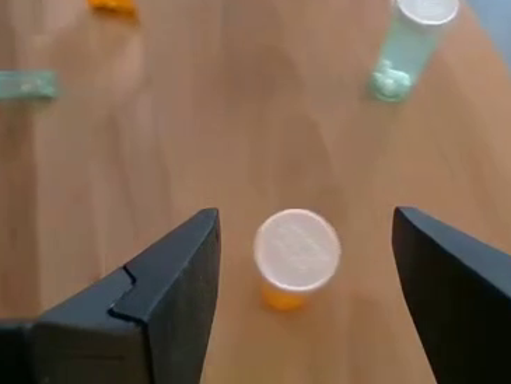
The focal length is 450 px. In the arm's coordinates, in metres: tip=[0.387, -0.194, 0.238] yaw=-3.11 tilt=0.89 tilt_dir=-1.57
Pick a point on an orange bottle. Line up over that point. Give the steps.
Orange bottle: at (297, 258)
Spot straight below the gripper: (300, 267)
Offset right in the picture ≈ -0.001 m
Offset up in the picture ≈ 0.003 m
Picture right, in the arm's axes = (cos(yaw), sin(yaw)) = (cos(-3.11), sin(-3.11)) = (-1.000, -0.032)
Picture up, in the arm's axes = (-sin(yaw), cos(yaw)) = (0.032, -1.000)
Move = offset right * picture right + offset up * picture up = -0.001 * (-1.000, -0.032) + 0.003 * (0.032, -1.000) = (0.001, -0.003) m
Goal = tip + move = (0.387, -0.194) + (0.001, -0.003) = (0.388, -0.197) m
Distance to move = sqrt(0.001^2 + (-0.003)^2) = 0.003 m
Lined up before moving (within 0.02 m)? 0.003 < 0.02, so yes
